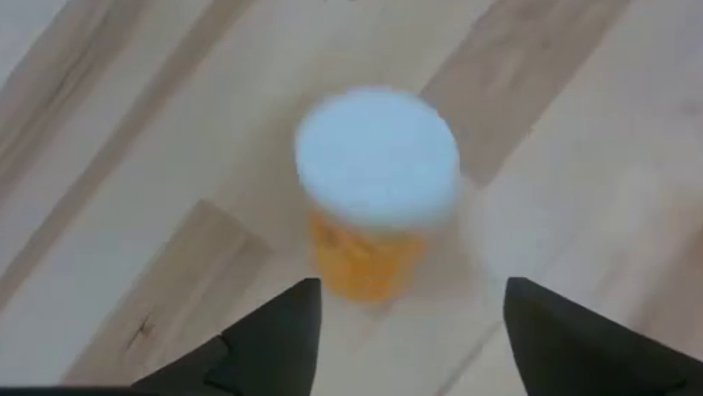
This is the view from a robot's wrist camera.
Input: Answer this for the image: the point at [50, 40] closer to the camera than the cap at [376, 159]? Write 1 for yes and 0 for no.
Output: 0
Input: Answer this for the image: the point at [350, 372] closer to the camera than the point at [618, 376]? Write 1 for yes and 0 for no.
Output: 0
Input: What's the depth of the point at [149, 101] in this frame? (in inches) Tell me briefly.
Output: Estimated at 7.4 inches.
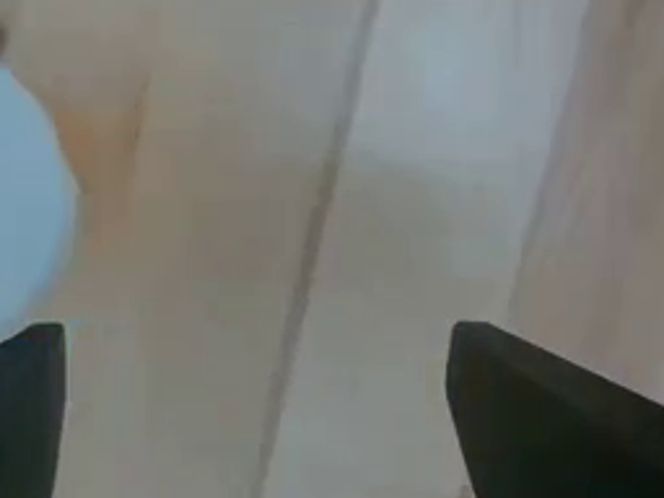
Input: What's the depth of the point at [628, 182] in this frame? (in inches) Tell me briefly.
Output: Estimated at 7.7 inches.
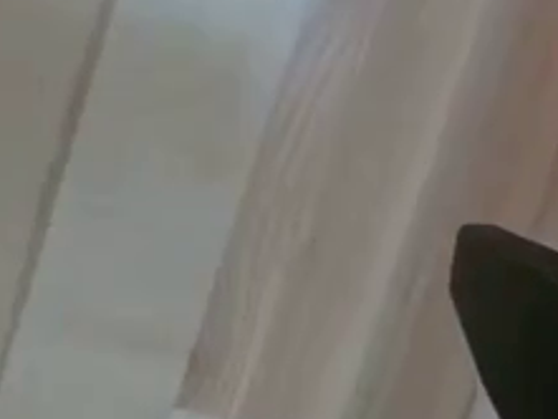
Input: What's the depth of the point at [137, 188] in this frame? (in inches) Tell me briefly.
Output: Estimated at 7.6 inches.
